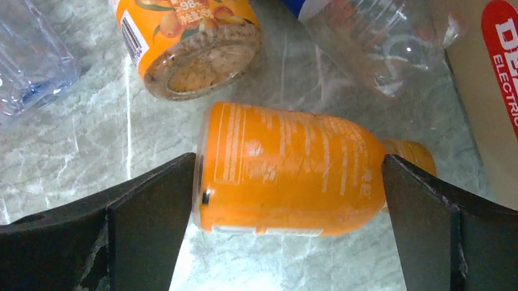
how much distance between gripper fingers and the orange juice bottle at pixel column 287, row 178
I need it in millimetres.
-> 16 mm.
